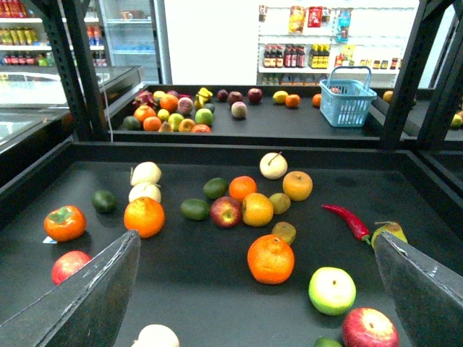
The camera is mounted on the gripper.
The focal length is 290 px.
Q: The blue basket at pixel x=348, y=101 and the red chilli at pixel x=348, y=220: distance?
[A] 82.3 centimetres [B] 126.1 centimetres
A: A
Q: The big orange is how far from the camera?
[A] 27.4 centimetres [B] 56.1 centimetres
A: B
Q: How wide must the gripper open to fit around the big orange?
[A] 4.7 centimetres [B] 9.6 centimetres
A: B
